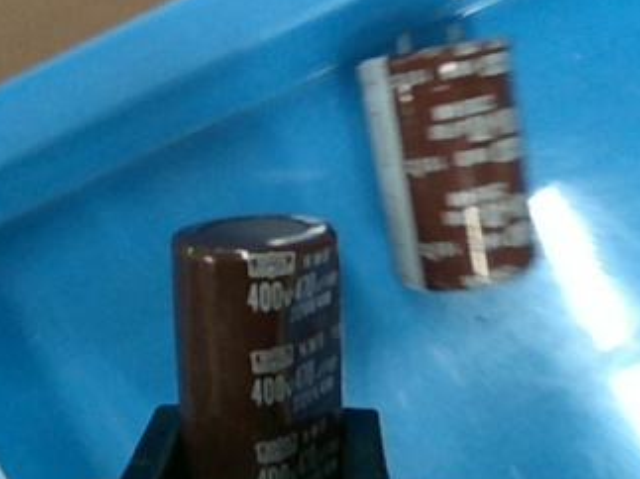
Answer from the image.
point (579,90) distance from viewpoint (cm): 17
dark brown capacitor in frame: true
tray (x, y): (131,32)
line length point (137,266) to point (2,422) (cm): 5
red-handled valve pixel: not found
